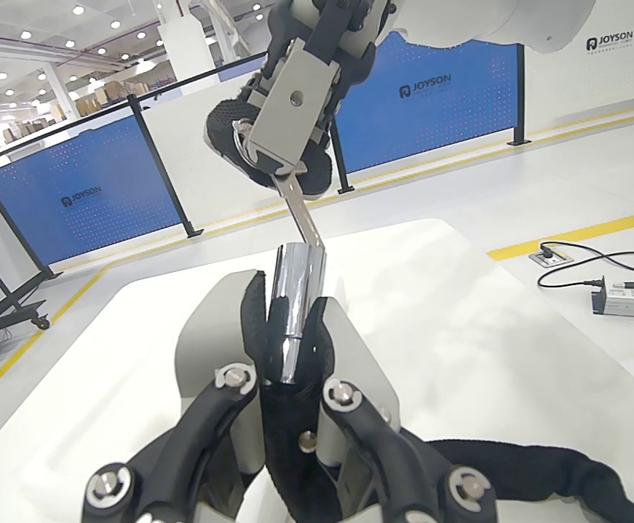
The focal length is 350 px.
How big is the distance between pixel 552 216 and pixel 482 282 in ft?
5.823

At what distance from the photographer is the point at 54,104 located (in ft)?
15.929

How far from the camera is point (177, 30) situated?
167.58 inches

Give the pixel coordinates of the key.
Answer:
(303,209)

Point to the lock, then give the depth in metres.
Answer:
(295, 300), 0.122 metres

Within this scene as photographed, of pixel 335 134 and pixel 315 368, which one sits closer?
pixel 315 368

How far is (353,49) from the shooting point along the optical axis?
0.161m

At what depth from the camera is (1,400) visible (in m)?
1.485

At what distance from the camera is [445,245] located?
0.527 meters

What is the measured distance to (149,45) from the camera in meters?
5.129

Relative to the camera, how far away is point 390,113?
295.2 cm

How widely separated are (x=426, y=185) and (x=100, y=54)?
5194 millimetres

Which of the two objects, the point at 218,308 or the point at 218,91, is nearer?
the point at 218,308

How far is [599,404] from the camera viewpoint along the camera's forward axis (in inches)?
9.58

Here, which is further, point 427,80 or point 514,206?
point 427,80

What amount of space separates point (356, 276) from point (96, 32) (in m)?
6.310

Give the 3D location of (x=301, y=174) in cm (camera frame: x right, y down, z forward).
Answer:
(-0.7, -3.8, 15.7)

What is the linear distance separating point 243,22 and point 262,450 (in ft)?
21.387

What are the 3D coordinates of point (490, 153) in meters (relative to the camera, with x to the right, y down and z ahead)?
(1.418, -0.883, 3.047)
